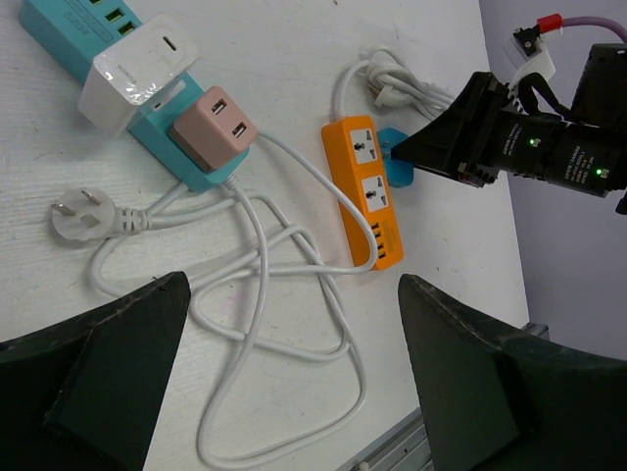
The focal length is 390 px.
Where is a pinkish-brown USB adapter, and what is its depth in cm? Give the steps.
Pixel: (214, 131)
Edge pixels: (191, 107), (237, 155)
Span in pixels = sqrt((237 - 191)^2 + (155 - 107)^2) = 66 px
True span ≈ 3.8 cm
Depth = focal length * true span / span in pixels = 390 * 3.8 / 66 = 22.5 cm
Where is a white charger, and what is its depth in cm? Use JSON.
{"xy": [147, 61], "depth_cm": 19.6}
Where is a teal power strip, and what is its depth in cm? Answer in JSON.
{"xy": [74, 29], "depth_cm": 22.8}
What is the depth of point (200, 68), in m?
0.315
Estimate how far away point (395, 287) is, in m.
0.454
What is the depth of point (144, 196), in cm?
27.8
